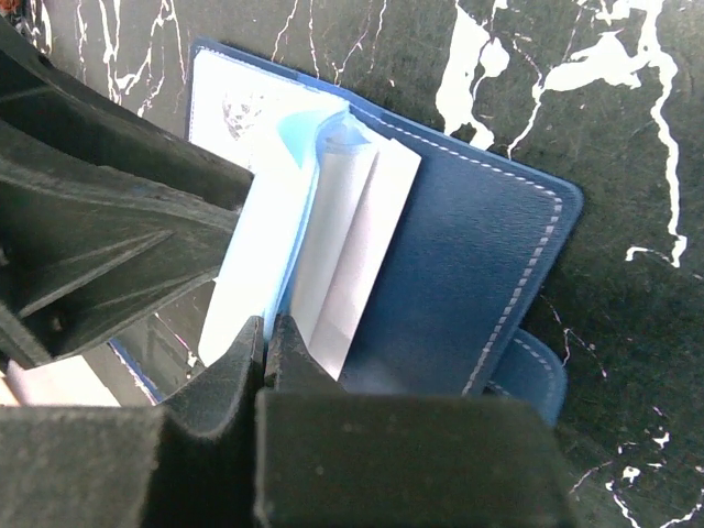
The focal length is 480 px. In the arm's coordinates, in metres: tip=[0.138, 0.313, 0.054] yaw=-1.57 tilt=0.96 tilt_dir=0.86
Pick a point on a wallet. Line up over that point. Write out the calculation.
Wallet: at (490, 215)
Going straight down, the gripper lands at: (316, 307)
Error right in the image ≈ 0.048 m
Error up in the image ≈ 0.037 m
Image right, in the arm's axes = (cos(yaw), sin(yaw)) = (cos(-1.57), sin(-1.57)) = (0.001, -1.000)
Image up, in the arm's axes = (-sin(yaw), cos(yaw)) = (1.000, 0.001)
Move = error right · image right + error up · image up = 0.048 · (0.001, -1.000) + 0.037 · (1.000, 0.001) = (0.037, -0.048) m
New position = tip + move = (0.138, 0.313) + (0.037, -0.048) = (0.175, 0.265) m
Length of the move = √(0.037² + (-0.048)²) = 0.061 m
Already lined up (within 0.02 m)? 0.061 ≥ 0.02, so no
